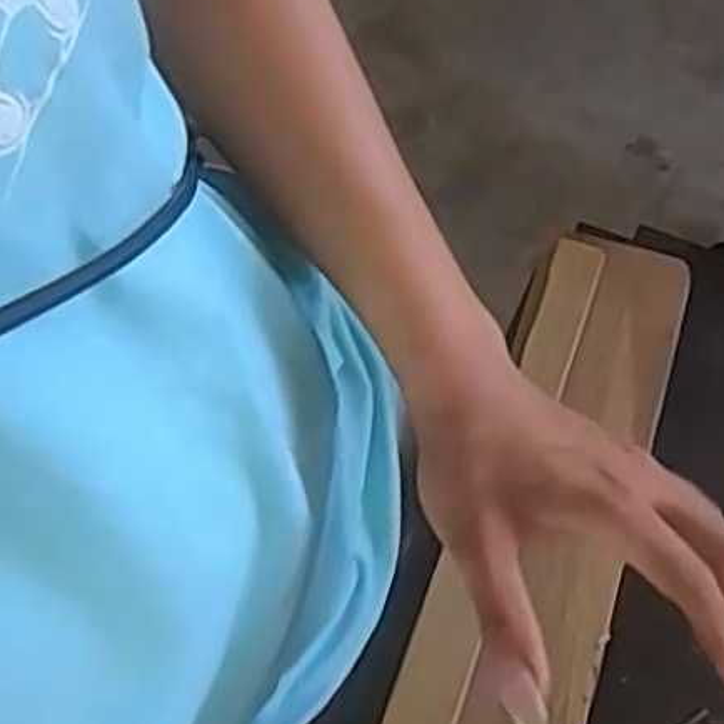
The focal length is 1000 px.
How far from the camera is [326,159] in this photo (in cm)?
38.8

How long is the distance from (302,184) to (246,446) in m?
0.102

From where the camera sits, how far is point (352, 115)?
1.288ft

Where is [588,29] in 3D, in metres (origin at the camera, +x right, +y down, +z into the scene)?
(0.384, -0.572, 1.614)

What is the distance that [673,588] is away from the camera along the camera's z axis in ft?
1.224

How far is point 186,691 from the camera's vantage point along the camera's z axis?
1.231 ft

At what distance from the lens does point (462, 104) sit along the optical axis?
1614mm

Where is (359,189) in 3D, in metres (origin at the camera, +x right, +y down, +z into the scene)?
(0.000, -0.069, 0.393)

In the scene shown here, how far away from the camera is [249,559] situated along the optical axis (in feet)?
1.282

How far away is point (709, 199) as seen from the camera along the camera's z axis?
1488mm

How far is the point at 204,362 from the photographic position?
343 mm

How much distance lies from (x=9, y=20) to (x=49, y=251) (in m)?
0.058

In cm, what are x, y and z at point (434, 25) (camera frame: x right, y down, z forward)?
(12.4, -58.4, 167.4)

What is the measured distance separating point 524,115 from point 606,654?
1197 mm

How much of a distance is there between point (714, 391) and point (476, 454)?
0.806 ft

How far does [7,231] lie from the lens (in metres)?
0.240

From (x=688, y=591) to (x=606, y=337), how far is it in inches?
9.40

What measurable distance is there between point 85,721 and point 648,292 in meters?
0.372
